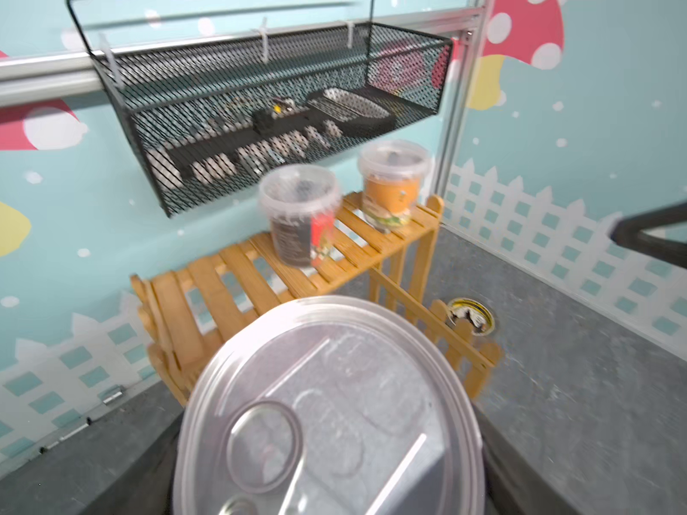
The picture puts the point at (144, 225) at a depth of 37.8 centimeters.
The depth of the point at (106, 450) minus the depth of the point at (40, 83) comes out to 15.2 centimeters.
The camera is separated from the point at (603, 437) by 43.3 centimeters.
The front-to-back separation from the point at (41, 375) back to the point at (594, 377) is 12.1 centimeters.
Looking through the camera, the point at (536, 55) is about 56.1 centimeters away.
